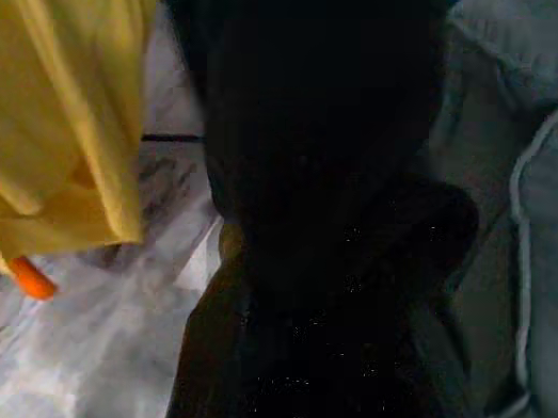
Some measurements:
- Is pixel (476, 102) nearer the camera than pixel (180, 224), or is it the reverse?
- Pixel (476, 102)
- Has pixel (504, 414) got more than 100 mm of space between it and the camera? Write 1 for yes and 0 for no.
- 1
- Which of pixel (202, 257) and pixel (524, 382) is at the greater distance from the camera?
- Pixel (202, 257)
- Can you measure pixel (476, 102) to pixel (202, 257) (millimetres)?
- 601 mm
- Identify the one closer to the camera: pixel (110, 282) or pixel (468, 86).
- Pixel (468, 86)
